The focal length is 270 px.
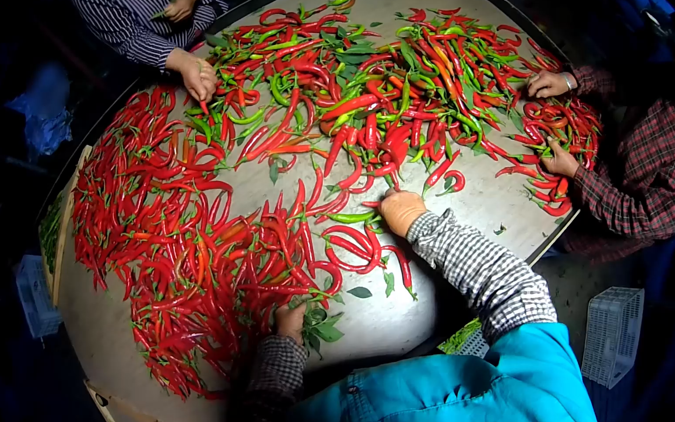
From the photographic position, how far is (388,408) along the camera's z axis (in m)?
0.208

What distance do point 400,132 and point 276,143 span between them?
28.8 cm

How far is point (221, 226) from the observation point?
60.1 centimetres

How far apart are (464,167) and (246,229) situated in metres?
0.524

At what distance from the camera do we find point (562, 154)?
1.549 ft

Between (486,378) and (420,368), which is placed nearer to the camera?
(486,378)

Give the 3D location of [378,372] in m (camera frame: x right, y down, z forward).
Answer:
(0.050, 0.198, 0.286)

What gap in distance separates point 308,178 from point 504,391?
55.1cm

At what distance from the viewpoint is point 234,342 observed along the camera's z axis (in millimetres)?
515

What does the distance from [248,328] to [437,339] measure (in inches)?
16.71

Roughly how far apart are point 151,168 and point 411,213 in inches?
27.50

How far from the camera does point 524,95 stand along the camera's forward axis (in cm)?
58.7

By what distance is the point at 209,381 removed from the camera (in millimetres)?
532

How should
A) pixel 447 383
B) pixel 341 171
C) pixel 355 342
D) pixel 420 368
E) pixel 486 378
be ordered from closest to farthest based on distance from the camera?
1. pixel 486 378
2. pixel 447 383
3. pixel 420 368
4. pixel 355 342
5. pixel 341 171

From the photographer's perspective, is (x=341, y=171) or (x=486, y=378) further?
(x=341, y=171)

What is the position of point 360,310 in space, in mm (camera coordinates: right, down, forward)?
(49, 212, 553)

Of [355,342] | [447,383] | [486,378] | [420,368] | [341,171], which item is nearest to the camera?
[486,378]

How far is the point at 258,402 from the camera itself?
0.309 m

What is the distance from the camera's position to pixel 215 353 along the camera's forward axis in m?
0.529

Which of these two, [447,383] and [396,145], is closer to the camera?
[447,383]

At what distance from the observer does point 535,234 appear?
1.740ft

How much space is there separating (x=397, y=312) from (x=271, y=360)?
283 mm

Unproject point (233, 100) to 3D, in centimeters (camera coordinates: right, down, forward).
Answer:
(-28.4, -30.6, 65.7)
